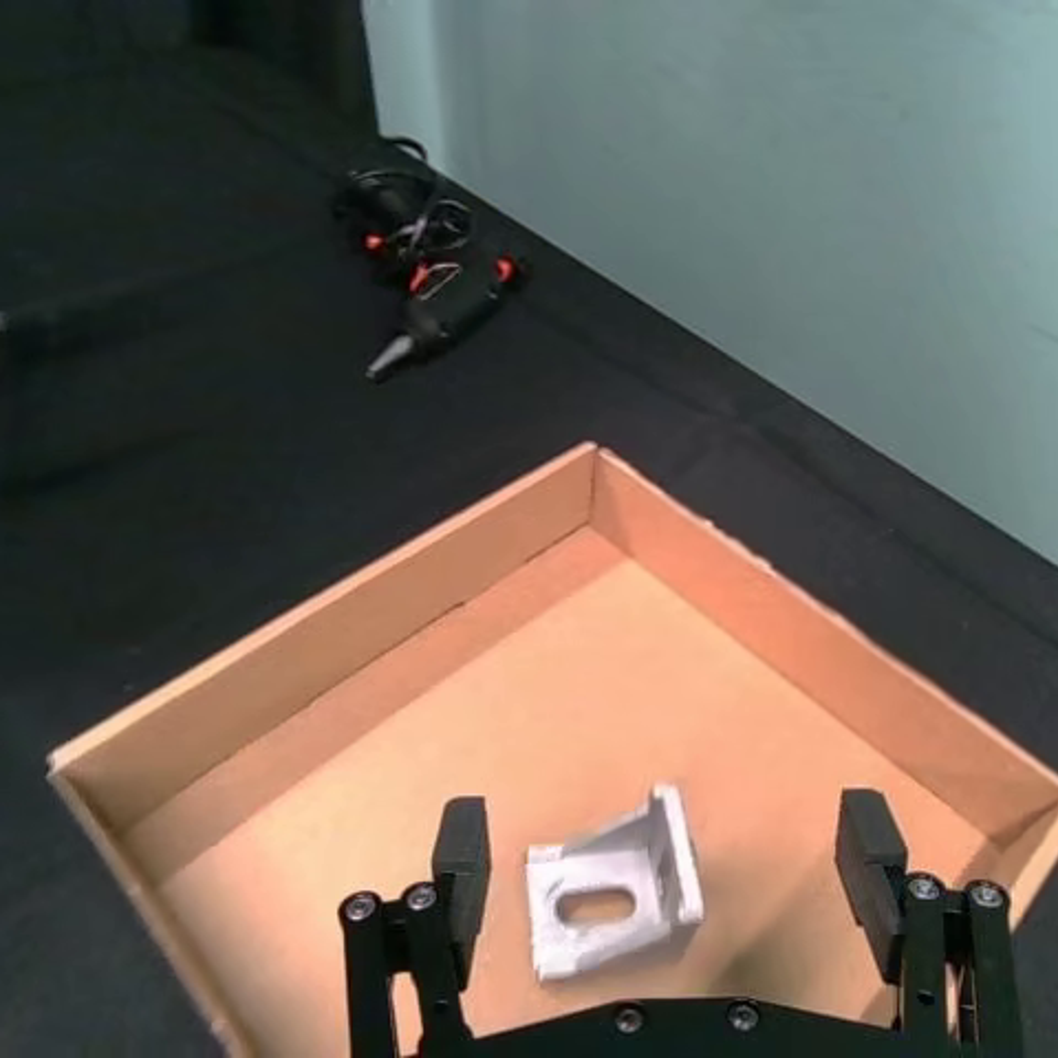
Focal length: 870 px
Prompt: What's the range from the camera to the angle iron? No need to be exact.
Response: About 0.24 metres

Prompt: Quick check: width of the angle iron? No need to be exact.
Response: About 0.03 metres

